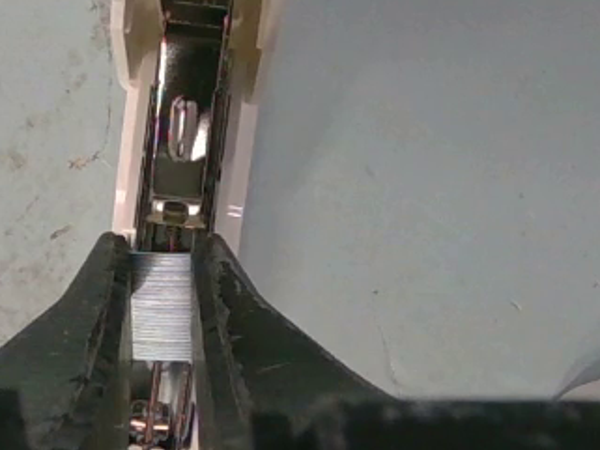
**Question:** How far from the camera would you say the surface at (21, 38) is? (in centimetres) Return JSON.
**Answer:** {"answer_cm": 17.8}

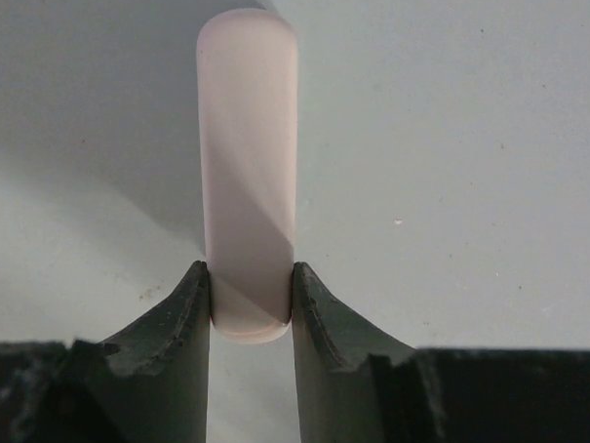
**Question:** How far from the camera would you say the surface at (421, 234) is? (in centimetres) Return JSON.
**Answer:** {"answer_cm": 17.8}

